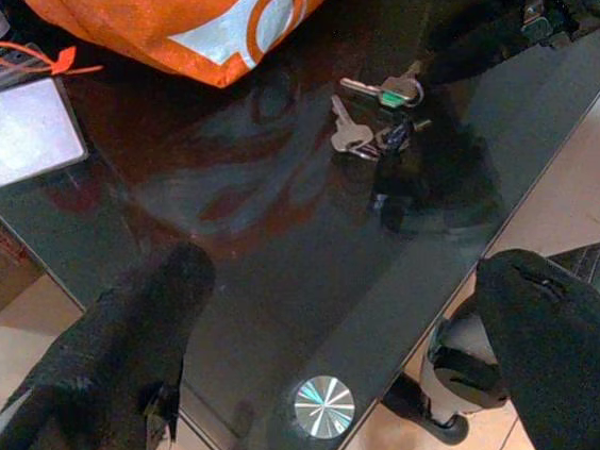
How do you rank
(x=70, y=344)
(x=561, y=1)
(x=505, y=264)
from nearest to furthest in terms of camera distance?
(x=70, y=344) < (x=505, y=264) < (x=561, y=1)

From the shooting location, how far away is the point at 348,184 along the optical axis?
289 mm

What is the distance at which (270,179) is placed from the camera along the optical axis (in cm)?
28.7

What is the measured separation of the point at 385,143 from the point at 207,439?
0.698ft

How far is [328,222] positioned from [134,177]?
0.128 m

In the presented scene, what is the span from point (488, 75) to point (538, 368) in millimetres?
326

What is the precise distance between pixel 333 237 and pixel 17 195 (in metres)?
0.197

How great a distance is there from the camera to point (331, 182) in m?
0.289

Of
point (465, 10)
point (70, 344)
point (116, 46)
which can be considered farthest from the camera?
point (465, 10)

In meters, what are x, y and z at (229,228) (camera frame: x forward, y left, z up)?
(0.267, 0.043, -0.003)

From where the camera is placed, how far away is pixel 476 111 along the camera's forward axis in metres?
0.328

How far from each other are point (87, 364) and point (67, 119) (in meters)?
0.280

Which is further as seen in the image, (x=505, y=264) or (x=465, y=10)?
(x=465, y=10)

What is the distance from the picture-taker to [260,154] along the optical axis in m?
0.297

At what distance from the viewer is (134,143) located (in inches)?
11.58

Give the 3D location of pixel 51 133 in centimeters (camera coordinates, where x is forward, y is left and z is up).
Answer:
(28.6, 16.3, 6.0)

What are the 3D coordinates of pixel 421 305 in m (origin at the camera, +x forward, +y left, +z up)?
(0.251, -0.071, -0.048)

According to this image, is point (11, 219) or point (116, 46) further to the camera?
point (116, 46)

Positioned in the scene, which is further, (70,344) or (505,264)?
(505,264)

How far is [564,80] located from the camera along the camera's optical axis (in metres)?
0.352

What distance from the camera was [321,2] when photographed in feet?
1.167

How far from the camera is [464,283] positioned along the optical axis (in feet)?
0.857
